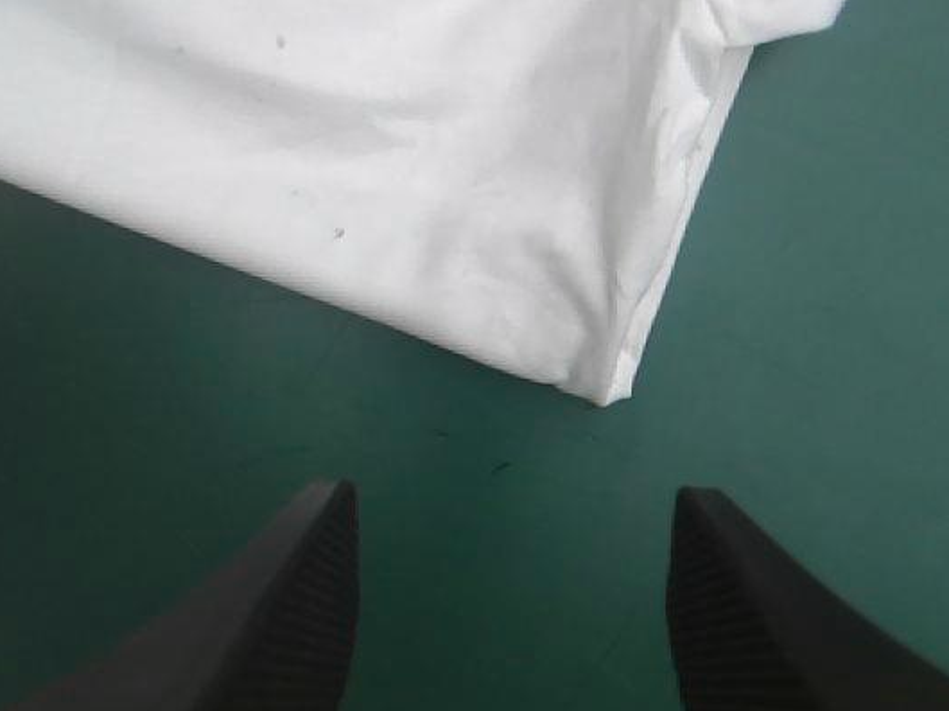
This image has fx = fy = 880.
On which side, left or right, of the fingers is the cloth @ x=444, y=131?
Left

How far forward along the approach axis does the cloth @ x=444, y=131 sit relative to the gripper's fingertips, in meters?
Approx. 0.135 m

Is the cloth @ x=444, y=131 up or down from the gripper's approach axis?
Up

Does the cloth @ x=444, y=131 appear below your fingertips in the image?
No

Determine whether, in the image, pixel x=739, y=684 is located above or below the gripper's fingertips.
Below

